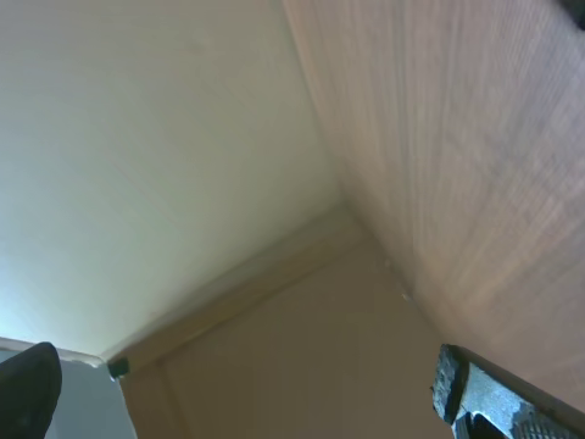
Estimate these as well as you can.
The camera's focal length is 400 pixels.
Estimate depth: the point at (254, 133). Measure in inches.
24.8 in
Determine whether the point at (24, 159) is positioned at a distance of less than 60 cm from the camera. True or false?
true
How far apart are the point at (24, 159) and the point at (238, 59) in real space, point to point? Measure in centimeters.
29.8 cm
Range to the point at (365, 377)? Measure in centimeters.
81.9 cm
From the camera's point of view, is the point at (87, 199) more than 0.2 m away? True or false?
true
